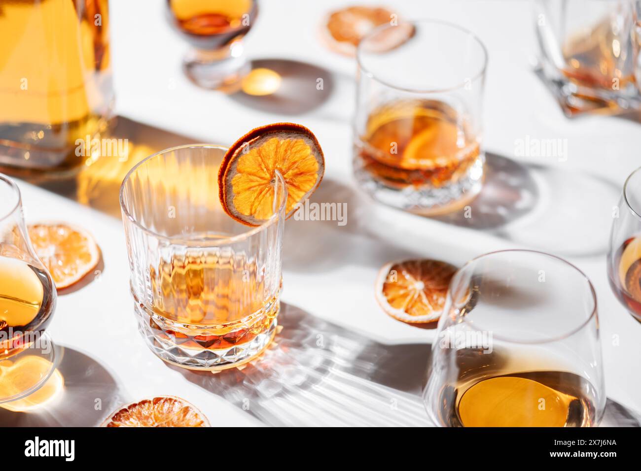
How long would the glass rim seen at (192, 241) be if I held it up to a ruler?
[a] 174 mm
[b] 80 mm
[b]
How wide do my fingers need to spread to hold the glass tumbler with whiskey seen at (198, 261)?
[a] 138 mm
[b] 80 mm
[b]
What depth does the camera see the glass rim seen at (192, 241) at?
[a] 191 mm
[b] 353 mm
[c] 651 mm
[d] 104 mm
[c]
